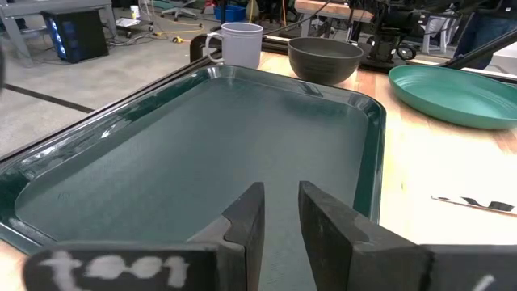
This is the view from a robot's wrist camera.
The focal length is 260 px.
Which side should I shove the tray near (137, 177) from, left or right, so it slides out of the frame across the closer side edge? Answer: Right.
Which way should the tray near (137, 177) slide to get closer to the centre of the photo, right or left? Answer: Right.
